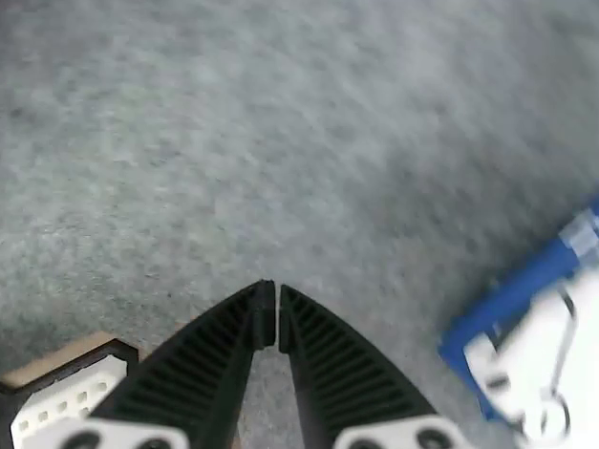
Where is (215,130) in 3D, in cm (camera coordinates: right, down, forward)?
(-3.8, -4.3, 19.6)

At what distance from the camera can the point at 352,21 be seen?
188mm

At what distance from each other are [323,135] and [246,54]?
49 mm

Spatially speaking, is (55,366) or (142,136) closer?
(142,136)

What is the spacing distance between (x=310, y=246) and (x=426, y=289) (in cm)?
6.7

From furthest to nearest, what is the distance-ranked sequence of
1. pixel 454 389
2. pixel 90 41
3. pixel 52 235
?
pixel 454 389
pixel 52 235
pixel 90 41

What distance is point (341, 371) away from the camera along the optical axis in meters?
0.096

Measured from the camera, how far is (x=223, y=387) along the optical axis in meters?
0.091

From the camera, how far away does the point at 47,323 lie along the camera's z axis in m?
0.215

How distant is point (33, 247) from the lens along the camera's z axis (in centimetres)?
20.4

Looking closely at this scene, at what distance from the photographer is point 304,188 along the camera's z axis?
0.207 meters

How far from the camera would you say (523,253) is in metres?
0.225

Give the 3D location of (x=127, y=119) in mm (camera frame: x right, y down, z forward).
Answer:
(-76, -46, 192)

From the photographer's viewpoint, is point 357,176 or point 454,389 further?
point 454,389

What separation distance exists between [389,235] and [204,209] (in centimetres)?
9.2

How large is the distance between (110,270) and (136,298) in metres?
0.018

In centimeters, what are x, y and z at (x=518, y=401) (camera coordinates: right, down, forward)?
(10.3, 8.3, 20.1)

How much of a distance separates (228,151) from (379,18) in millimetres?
89

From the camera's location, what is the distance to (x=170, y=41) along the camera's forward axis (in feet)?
0.606

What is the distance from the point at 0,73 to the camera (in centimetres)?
18.3

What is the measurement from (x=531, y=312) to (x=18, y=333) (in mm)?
250

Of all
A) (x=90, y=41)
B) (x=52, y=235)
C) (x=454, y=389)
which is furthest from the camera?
(x=454, y=389)
